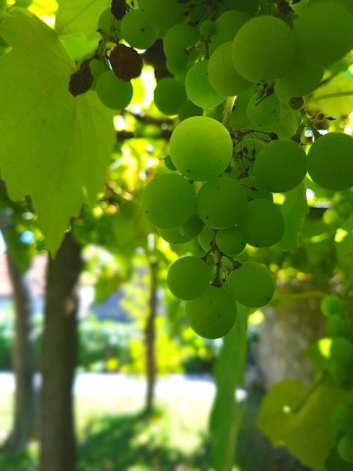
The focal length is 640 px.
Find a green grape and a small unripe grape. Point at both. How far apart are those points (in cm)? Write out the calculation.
Green grape: at (263, 49), depth ≈ 17.1 cm
Small unripe grape: at (212, 313), depth ≈ 19.5 cm
Difference across the image ≈ 7.5 cm
Depth difference = 19.5 - 17.1 = 2.4 cm
Total distance = sqrt(difference across the image^2 + depth difference^2) = sqrt(7.5^2 + 2.4^2) = 7.9 cm
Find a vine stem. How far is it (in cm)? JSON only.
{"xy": [227, 110], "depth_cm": 20.0}
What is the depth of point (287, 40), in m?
0.17
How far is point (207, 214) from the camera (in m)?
0.19
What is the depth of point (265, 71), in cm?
17.4
